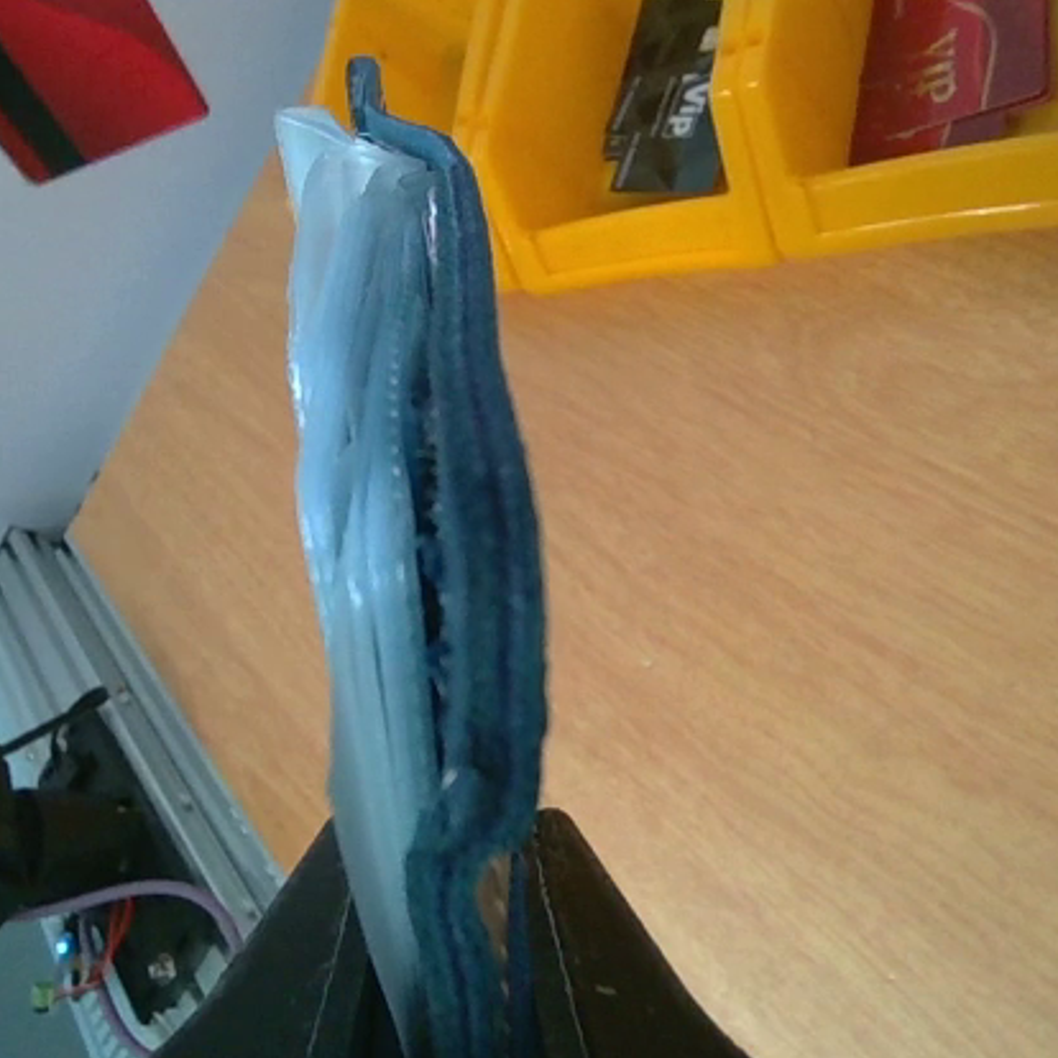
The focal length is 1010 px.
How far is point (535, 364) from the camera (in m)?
0.47
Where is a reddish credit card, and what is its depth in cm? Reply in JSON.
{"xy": [962, 3], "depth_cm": 36.4}
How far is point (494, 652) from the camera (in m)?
0.07
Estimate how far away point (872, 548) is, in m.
0.35
